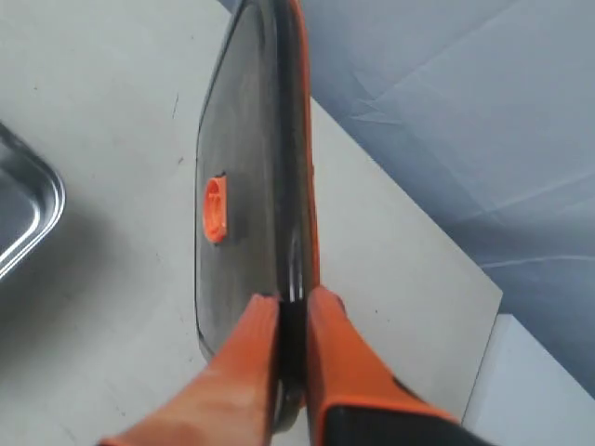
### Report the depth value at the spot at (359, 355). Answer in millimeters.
Approximately 86 millimeters.

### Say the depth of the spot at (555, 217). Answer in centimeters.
Approximately 59.3 centimeters.

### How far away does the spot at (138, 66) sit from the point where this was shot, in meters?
Approximately 0.447 meters.

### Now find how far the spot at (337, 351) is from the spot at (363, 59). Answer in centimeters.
Approximately 53.1 centimeters.

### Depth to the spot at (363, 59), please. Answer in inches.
Approximately 22.4 inches.

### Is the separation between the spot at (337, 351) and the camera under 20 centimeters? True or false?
True.

